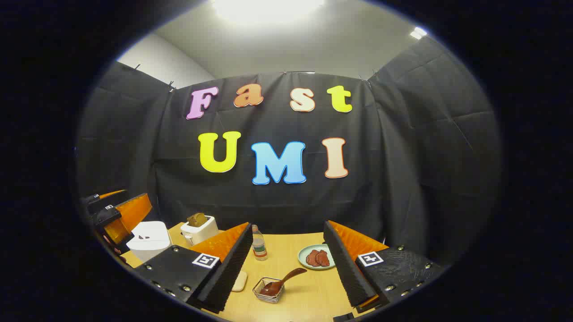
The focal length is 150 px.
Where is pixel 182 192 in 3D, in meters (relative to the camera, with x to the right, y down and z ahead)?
(-0.763, 0.230, 0.818)

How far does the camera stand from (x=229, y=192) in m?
0.85

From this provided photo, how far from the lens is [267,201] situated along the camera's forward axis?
0.86 meters

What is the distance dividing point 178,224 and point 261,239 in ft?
2.37

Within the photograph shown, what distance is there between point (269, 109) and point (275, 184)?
1.873 feet

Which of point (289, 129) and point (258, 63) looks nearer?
point (289, 129)

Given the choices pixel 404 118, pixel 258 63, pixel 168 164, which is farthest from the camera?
pixel 258 63

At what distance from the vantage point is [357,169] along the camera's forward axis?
890 millimetres

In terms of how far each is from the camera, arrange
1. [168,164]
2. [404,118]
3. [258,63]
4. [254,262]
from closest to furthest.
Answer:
[254,262] → [404,118] → [168,164] → [258,63]

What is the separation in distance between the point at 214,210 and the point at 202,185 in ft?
0.67

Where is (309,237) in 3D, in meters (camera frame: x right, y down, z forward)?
(0.114, 0.452, 0.685)

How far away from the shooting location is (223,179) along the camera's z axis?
856mm

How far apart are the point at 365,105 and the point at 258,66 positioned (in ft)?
5.57

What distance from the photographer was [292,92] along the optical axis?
0.94 m

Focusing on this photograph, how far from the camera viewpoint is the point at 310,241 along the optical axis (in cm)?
64.0

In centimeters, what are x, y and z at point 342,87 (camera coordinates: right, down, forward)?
(44.2, -70.7, 96.6)

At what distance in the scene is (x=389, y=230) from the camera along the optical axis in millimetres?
629

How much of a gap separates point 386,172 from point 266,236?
85.3 centimetres

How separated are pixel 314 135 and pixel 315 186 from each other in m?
0.37

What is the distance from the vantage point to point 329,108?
942 millimetres

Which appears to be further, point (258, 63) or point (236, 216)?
point (258, 63)

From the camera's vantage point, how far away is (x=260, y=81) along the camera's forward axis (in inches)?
37.09

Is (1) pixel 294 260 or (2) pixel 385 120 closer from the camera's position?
(1) pixel 294 260
